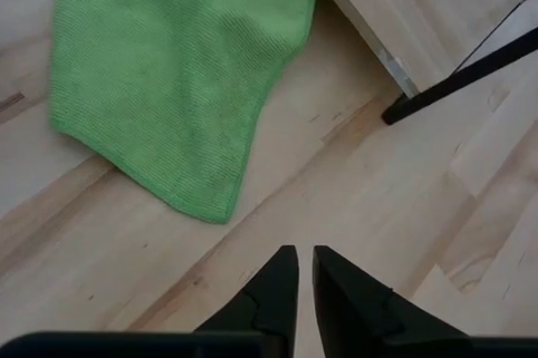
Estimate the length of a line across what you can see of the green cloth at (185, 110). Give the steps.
Physical span ≈ 13.6 cm
Edge pixels: (50, 110), (260, 110)
Apparent span = 260 - 50 = 210 px
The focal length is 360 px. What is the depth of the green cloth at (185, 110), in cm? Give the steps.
Distance = focal length × physical span / apparent span = 360 × 13.6 / 210 = 23.3 cm
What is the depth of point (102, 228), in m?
0.226
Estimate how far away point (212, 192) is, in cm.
24.8
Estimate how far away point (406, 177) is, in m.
0.324
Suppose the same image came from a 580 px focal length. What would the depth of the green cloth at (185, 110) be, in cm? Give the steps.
Distance = focal length × physical span / apparent span = 580 × 13.6 / 210 = 37.6 cm
